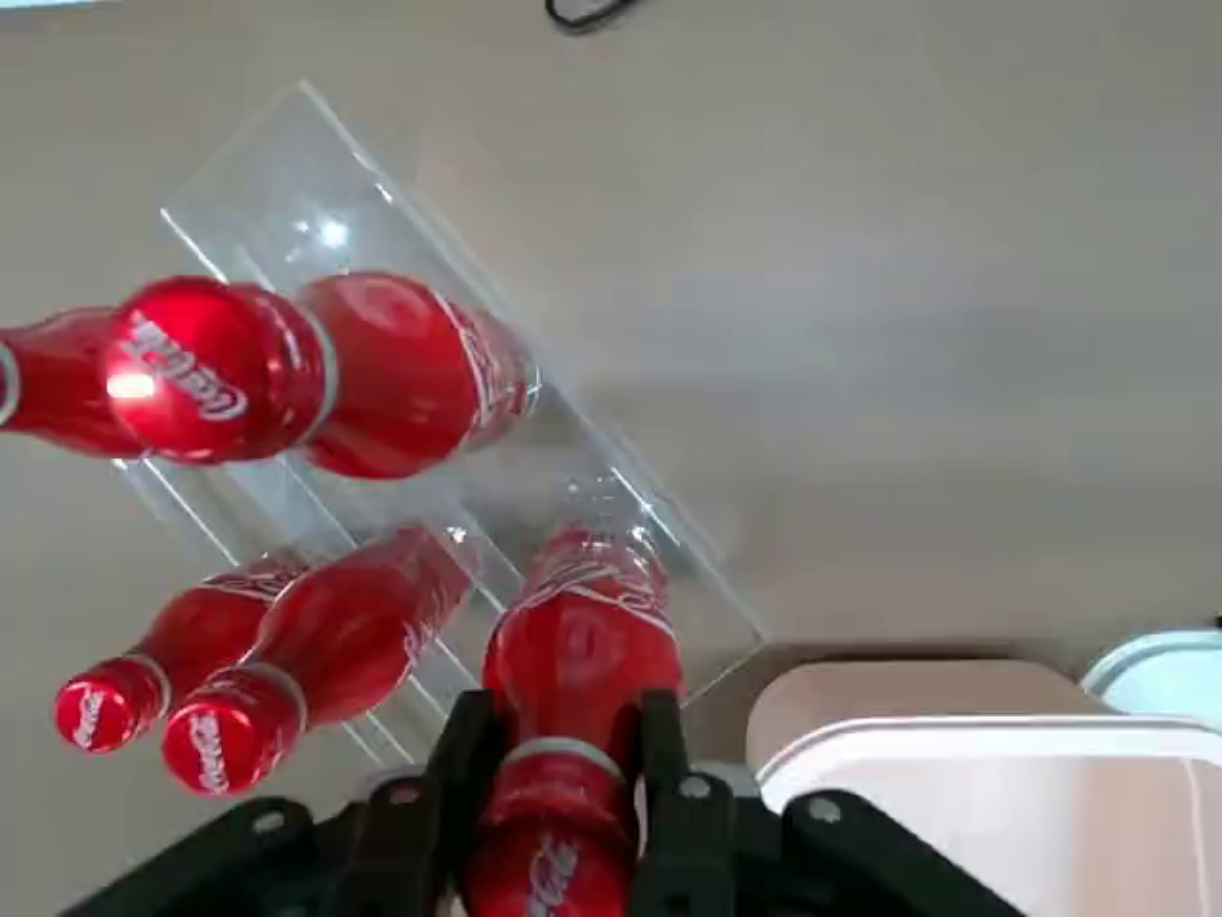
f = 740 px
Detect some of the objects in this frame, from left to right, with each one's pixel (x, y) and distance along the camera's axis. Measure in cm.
1. clear plastic tray: [291, 201]; 43.0 cm
2. beige plastic container: [1062, 809]; 43.4 cm
3. white round container: [1159, 673]; 42.4 cm

